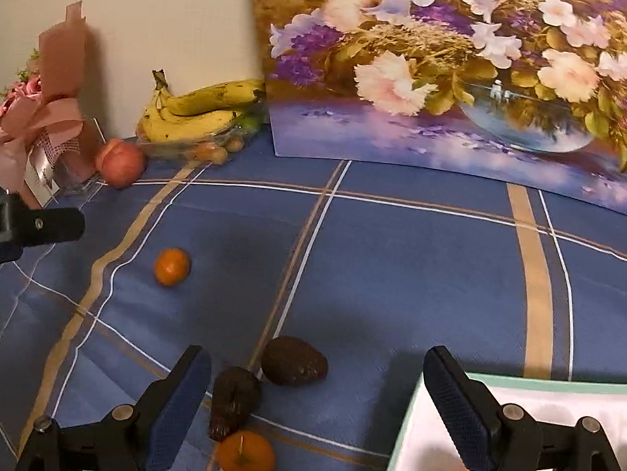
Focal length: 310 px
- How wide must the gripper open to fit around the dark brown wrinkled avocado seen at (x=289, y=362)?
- 43 mm
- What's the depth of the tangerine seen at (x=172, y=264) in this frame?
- 261 mm
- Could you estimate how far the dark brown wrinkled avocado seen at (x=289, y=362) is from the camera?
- 191 mm
